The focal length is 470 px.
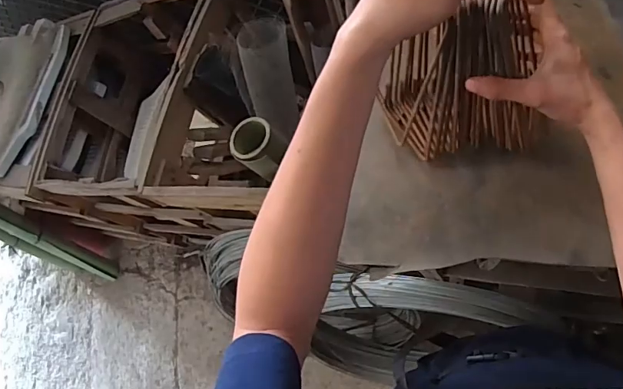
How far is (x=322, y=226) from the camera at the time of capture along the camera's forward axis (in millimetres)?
328

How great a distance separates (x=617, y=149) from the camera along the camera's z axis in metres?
0.325

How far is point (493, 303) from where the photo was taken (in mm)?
852

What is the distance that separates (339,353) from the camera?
4.127ft

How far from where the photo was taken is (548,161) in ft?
1.509

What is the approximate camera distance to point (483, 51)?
0.346 metres

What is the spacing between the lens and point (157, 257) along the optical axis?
78.38 inches

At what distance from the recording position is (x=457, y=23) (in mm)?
331

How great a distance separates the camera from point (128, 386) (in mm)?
1889
